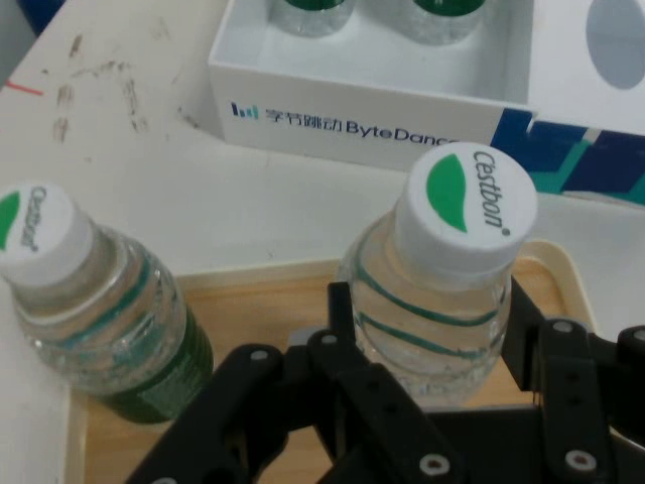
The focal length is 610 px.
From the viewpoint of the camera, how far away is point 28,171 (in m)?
0.423

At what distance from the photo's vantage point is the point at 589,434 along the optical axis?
0.100m

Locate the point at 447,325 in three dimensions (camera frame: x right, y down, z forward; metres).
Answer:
(0.033, 0.022, 0.160)

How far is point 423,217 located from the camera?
137 millimetres

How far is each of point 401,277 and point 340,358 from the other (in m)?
0.031

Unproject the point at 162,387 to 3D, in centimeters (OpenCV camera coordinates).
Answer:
(-7.0, 6.4, 26.8)

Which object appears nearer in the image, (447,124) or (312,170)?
(447,124)

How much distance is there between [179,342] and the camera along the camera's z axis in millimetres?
261

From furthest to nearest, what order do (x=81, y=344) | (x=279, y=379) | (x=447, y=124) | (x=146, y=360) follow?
(x=447, y=124) > (x=146, y=360) > (x=81, y=344) > (x=279, y=379)

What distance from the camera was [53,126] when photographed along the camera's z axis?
44.1cm

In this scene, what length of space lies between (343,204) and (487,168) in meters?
0.266

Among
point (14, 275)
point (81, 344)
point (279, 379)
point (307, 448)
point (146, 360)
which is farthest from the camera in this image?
point (307, 448)

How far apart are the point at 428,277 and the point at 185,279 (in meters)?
0.242

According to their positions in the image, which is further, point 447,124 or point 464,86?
point 464,86

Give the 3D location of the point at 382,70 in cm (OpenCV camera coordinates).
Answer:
(4.5, -12.9, 46.2)

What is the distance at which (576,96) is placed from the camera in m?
0.360

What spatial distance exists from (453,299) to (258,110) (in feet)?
0.886

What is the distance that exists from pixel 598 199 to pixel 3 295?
386mm

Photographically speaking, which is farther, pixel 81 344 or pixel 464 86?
pixel 464 86

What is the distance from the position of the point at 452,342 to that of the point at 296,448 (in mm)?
202

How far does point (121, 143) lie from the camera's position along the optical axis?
0.434 metres

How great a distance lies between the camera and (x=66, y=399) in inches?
13.09

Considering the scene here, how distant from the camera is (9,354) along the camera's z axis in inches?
14.20
